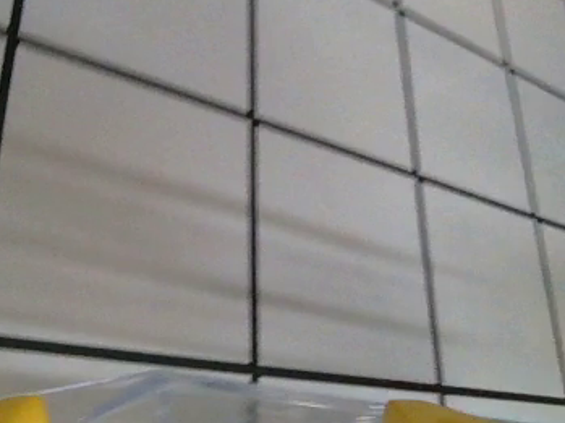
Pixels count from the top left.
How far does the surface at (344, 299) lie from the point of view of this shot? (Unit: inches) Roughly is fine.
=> The depth is 10 inches.
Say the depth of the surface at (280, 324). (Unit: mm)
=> 240 millimeters from the camera.
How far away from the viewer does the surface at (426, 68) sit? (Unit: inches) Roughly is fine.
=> Close to 14 inches.
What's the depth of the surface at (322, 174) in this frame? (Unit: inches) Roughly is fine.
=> It's roughly 11 inches from the lens.
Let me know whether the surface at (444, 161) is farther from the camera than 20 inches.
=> No.
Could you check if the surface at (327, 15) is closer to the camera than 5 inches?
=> No.
